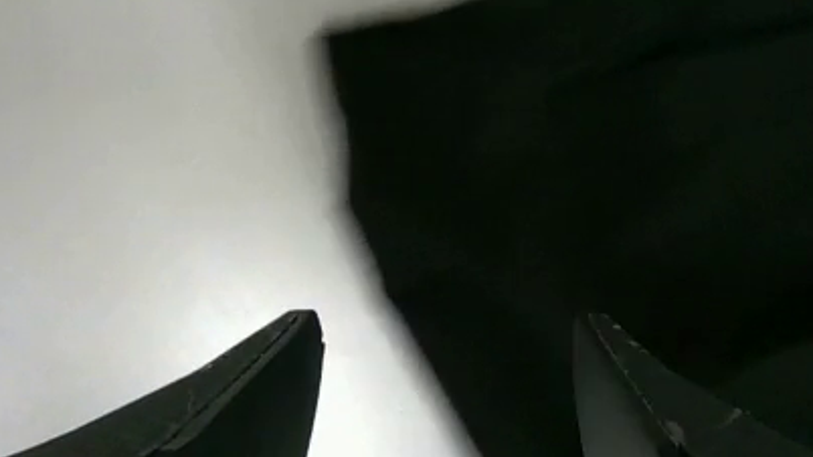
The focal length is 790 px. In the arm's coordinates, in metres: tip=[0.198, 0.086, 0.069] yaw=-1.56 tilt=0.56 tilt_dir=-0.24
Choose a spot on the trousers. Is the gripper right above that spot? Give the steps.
Trousers: pixel (706, 152)
Going straight down, the gripper lands at: (428, 215)
Offset right in the image ≈ 0.077 m
Offset up in the image ≈ 0.014 m
Image right, in the arm's axes = (cos(yaw), sin(yaw)) = (cos(-1.56), sin(-1.56)) = (0.011, -1.000)
Image up, in the arm's axes = (-sin(yaw), cos(yaw)) = (1.000, 0.011)
Move = offset right * image right + offset up * image up = 0.077 * (0.011, -1.000) + 0.014 * (1.000, 0.011) = (0.015, -0.077) m
Goal = tip + move = (0.198, 0.086) + (0.015, -0.077) = (0.213, 0.009) m
Distance to move = sqrt(0.015^2 + (-0.077)^2) = 0.078 m
Lined up (within 0.02 m)? 0.078 >= 0.02, so no
